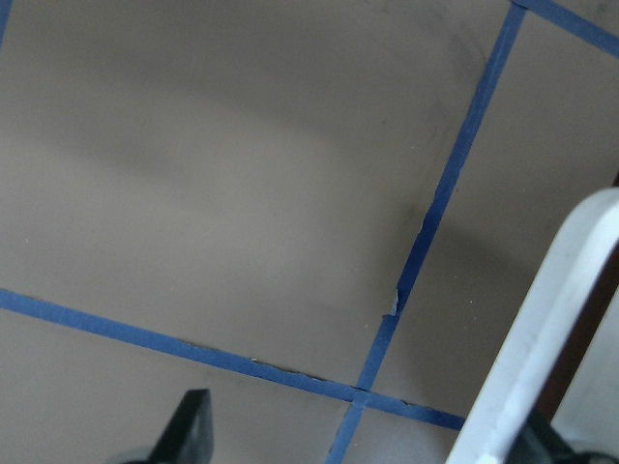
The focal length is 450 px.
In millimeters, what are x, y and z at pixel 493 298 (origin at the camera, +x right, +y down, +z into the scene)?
(110, 42, 274)

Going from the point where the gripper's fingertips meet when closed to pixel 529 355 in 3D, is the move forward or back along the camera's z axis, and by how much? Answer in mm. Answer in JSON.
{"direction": "back", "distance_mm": 21}

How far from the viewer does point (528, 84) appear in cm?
25.1

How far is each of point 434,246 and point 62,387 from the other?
22.3cm

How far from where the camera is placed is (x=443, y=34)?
239 mm

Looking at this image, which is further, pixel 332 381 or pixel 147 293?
pixel 332 381

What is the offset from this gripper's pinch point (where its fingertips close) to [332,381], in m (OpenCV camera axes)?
(0.000, 0.031, 0.109)

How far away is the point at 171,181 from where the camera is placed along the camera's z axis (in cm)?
23.2

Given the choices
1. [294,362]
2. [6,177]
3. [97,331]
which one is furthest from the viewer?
[294,362]

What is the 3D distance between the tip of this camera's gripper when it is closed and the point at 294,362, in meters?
0.11

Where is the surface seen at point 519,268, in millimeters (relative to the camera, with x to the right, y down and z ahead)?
(125, 24, 273)

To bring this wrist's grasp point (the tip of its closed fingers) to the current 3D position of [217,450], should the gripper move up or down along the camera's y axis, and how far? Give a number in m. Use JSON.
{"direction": "down", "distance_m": 0.072}

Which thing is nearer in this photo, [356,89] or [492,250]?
[356,89]

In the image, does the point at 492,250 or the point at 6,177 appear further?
the point at 492,250

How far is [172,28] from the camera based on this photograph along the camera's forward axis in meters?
0.22

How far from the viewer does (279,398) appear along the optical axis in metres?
0.27

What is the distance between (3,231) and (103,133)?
0.234ft

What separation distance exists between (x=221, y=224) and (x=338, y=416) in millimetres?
137

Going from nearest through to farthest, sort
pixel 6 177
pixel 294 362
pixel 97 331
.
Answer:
pixel 6 177 → pixel 97 331 → pixel 294 362

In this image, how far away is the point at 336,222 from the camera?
0.25 meters

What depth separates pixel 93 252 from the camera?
23.3cm

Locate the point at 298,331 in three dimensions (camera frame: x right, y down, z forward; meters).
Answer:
(-0.010, 0.059, 0.259)

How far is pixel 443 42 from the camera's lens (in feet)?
0.79

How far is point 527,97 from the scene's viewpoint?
9.95 inches

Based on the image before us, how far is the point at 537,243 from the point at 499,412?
165mm

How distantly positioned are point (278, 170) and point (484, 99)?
122 mm

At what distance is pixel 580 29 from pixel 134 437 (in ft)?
1.13
